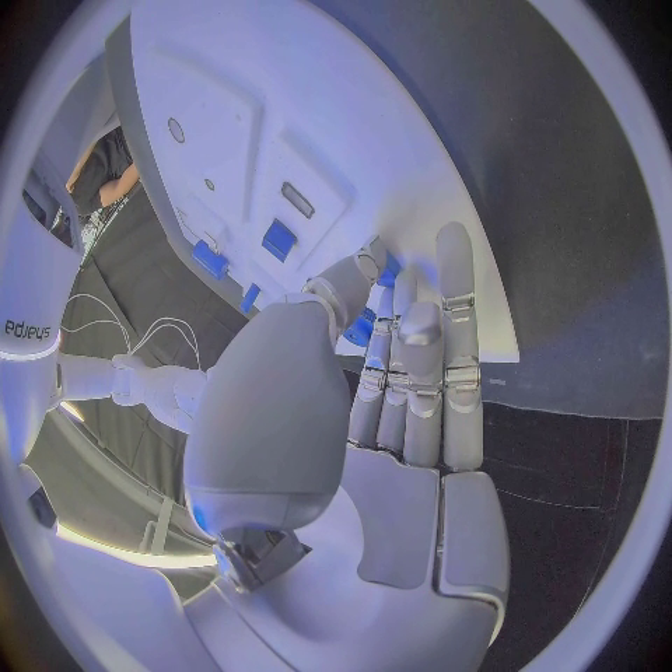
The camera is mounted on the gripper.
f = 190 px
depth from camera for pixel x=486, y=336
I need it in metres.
Around 0.133 metres.

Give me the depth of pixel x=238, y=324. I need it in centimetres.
Around 105.4 centimetres.

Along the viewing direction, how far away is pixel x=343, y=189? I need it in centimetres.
Around 9.5 centimetres.

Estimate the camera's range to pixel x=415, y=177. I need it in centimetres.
Around 7.4 centimetres.

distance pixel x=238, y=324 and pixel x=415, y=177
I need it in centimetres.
Around 117.5 centimetres.

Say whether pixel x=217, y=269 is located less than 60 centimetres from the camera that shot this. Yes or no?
Yes.

